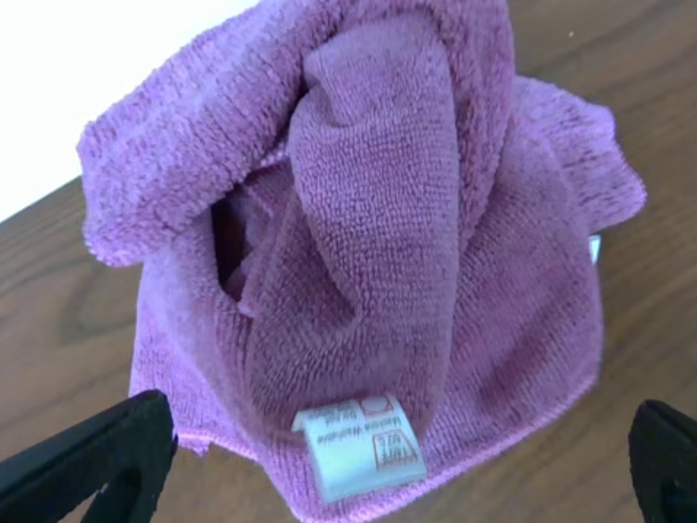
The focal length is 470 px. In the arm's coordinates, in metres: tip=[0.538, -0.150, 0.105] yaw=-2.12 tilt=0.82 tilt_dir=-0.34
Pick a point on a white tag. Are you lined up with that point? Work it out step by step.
White tag: at (362, 442)
Spot straight below the gripper: (396, 433)
Error right in the picture ≈ -0.006 m
Error up in the picture ≈ -0.001 m
Picture right, in the arm's axes = (cos(yaw), sin(yaw)) = (cos(-2.12), sin(-2.12)) = (-0.522, -0.853)
Picture up, in the arm's axes = (-sin(yaw), cos(yaw)) = (0.853, -0.522)
Move = error right × picture right + error up × picture up = -0.006 × (-0.522, -0.853) + (-0.001) × (0.853, -0.522) = (0.002, 0.006) m
New position = tip + move = (0.538, -0.150) + (0.002, 0.006) = (0.540, -0.144) m
Distance to move = √(0.002² + 0.006²) = 0.006 m
Lined up (within 0.02 m)? 0.006 < 0.02, so yes
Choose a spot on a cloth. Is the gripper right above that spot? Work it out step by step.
Cloth: at (355, 188)
Spot straight below the gripper: (396, 433)
Error right in the picture ≈ -0.010 m
Error up in the picture ≈ 0.056 m
Picture right, in the arm's axes = (cos(yaw), sin(yaw)) = (cos(-2.12), sin(-2.12)) = (-0.522, -0.853)
Picture up, in the arm's axes = (-sin(yaw), cos(yaw)) = (0.853, -0.522)
Move = error right × picture right + error up × picture up = -0.010 × (-0.522, -0.853) + 0.056 × (0.853, -0.522) = (0.053, -0.021) m
New position = tip + move = (0.538, -0.150) + (0.053, -0.021) = (0.591, -0.171) m
Distance to move = √(0.053² + (-0.021)²) = 0.057 m
Lined up (within 0.02 m)? 0.057 ≥ 0.02, so no
